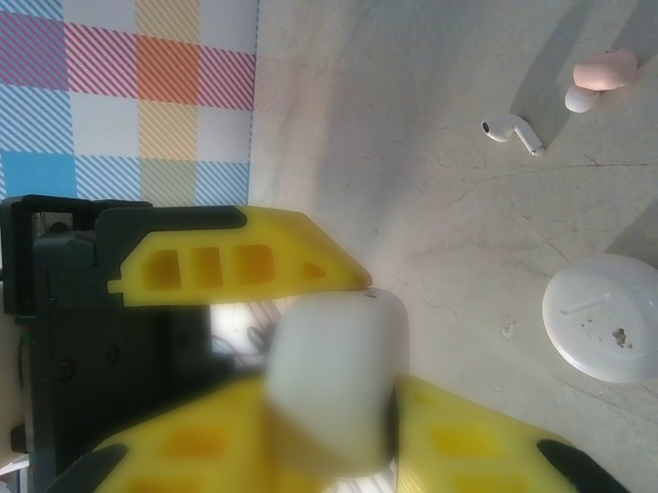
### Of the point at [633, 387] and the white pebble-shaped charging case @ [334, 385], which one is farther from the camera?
the point at [633, 387]

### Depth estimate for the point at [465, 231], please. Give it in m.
0.239m

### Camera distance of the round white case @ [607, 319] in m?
0.149m

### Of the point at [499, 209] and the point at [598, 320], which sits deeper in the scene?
the point at [499, 209]

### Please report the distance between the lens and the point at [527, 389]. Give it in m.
0.204m

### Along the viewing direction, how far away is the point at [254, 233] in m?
0.102m

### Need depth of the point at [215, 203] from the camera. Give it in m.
0.703m

